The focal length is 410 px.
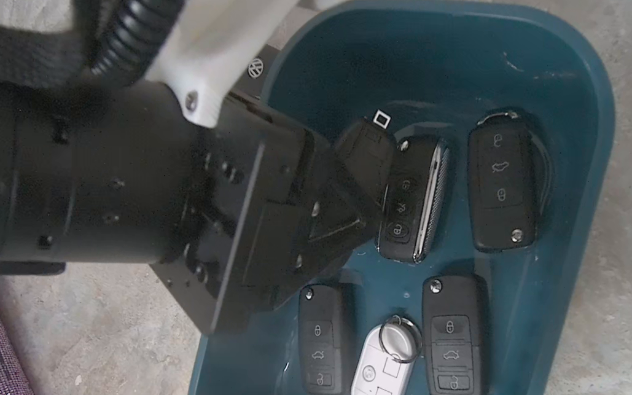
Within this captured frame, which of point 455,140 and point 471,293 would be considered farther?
point 455,140

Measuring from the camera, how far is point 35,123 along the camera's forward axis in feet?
0.407

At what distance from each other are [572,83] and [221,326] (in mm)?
166

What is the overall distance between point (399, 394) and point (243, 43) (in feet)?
0.592

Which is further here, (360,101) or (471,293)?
(360,101)

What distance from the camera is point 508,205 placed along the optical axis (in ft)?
0.656

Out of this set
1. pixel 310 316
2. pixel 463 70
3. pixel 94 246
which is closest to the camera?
pixel 94 246

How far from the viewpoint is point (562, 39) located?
0.157 metres

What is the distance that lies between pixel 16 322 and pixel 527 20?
49.6 centimetres

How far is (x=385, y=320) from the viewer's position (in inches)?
9.11

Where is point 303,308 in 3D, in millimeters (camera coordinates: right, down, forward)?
(-7, 65, 252)

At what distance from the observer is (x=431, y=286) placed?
8.36 inches

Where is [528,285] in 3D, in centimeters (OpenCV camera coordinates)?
(11.2, 4.3, 19.9)

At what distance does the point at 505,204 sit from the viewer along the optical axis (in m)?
0.201

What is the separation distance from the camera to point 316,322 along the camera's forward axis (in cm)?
24.5

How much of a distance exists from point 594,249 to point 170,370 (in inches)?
12.06

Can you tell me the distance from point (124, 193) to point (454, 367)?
6.48 inches

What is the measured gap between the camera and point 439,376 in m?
0.202

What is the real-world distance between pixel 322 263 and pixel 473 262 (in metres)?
0.096

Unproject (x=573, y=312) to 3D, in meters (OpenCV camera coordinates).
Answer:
(0.133, 0.055, 0.190)

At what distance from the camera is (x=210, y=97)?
0.442 feet

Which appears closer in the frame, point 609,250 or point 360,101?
point 609,250

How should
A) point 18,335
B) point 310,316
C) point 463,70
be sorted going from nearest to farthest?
point 463,70 → point 310,316 → point 18,335
